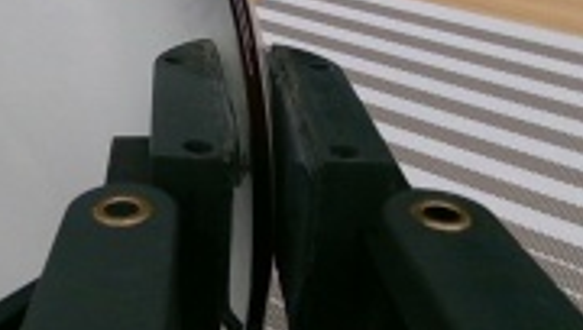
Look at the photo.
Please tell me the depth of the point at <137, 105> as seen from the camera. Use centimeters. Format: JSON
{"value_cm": 13}

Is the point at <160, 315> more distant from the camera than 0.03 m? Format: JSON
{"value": true}

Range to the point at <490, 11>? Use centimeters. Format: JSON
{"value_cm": 45}

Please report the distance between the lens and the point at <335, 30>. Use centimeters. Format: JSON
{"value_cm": 45}

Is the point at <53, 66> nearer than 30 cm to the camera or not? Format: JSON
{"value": true}

